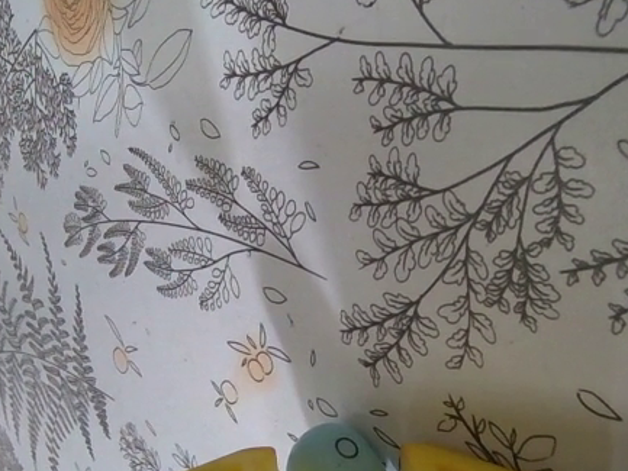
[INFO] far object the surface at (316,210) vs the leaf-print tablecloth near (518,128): the surface at (316,210)
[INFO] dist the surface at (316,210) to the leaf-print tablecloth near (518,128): 1.5 inches
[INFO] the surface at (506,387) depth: 3.1 inches
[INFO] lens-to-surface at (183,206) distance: 5.1 inches
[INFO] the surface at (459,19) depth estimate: 3.0 inches
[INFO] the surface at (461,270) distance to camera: 3.2 inches
